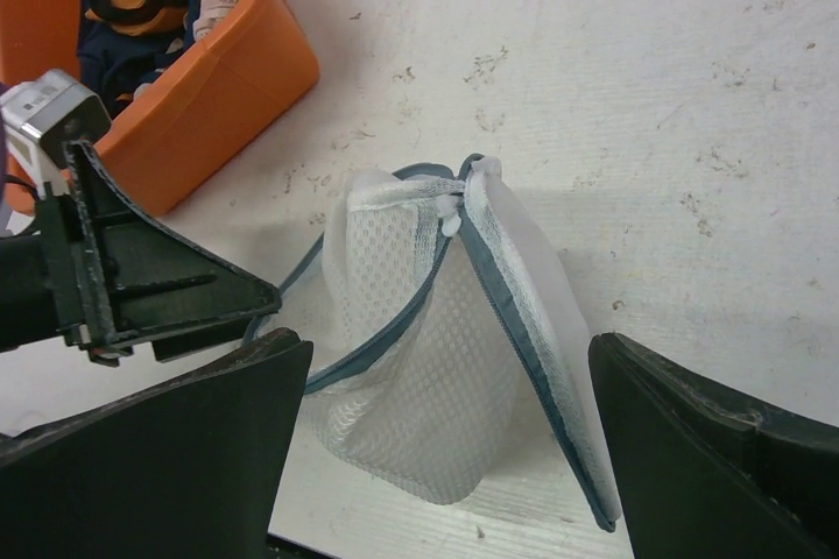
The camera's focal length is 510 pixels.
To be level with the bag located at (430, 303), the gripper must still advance 3 cm.
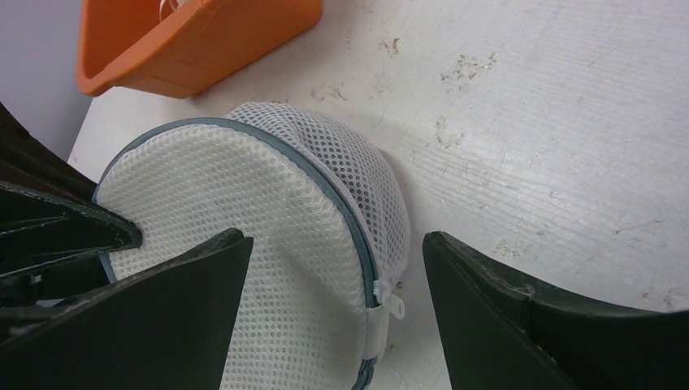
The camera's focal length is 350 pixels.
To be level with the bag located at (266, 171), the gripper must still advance 2 cm.
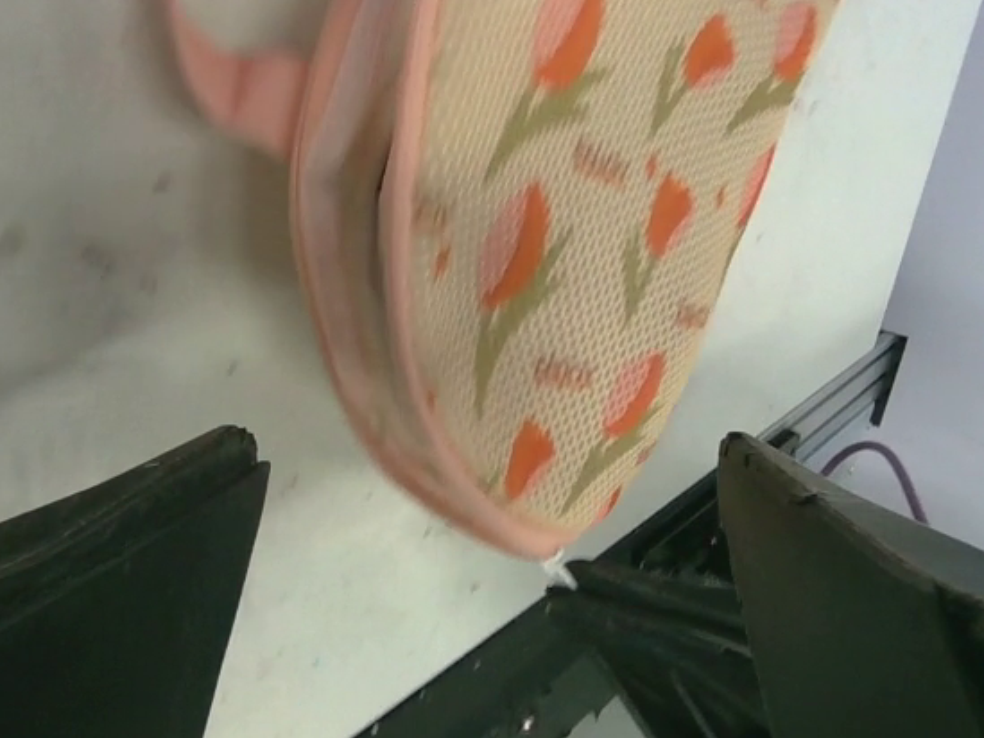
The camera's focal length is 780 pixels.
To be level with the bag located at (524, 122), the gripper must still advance 6 cm.
